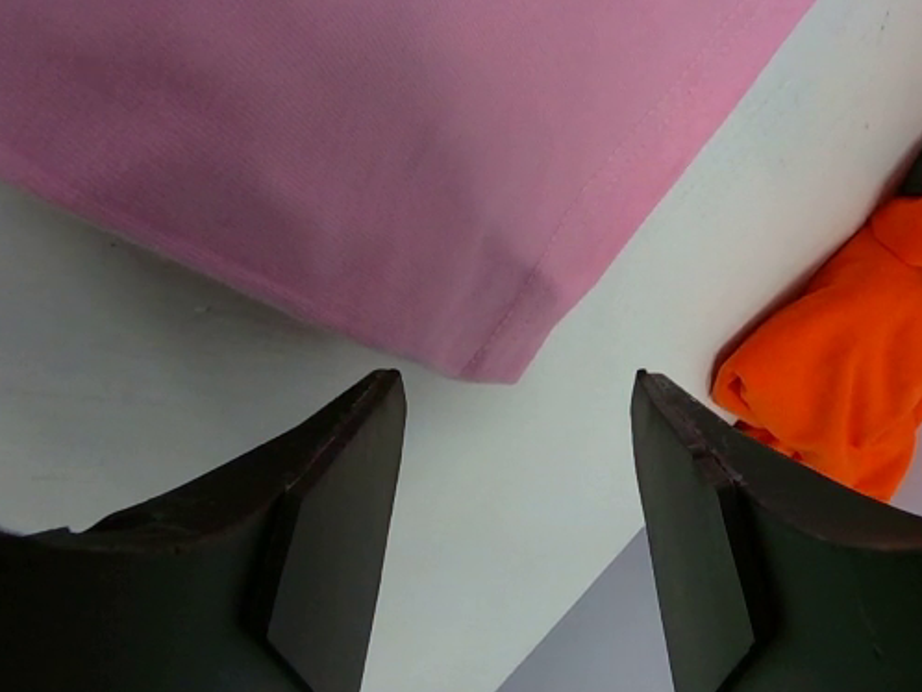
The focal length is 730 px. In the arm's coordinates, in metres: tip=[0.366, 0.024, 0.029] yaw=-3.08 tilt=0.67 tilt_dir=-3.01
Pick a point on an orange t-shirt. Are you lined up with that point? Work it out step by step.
Orange t-shirt: pixel (891, 346)
Spot straight below the gripper: (457, 328)
Error right in the picture ≈ 0.185 m
Error up in the picture ≈ -0.119 m
Picture right, in the arm's axes = (cos(yaw), sin(yaw)) = (cos(-3.08), sin(-3.08)) = (-0.998, -0.062)
Picture up, in the arm's axes = (-sin(yaw), cos(yaw)) = (0.062, -0.998)
Move = error right × picture right + error up × picture up = 0.185 × (-0.998, -0.062) + (-0.119) × (0.062, -0.998) = (-0.192, 0.107) m
Target = tip + move = (0.366, 0.024) + (-0.192, 0.107) = (0.174, 0.131) m
Length of the move = √((-0.192)² + 0.107²) = 0.220 m
Lined up (within 0.02 m)? 0.220 ≥ 0.02, so no
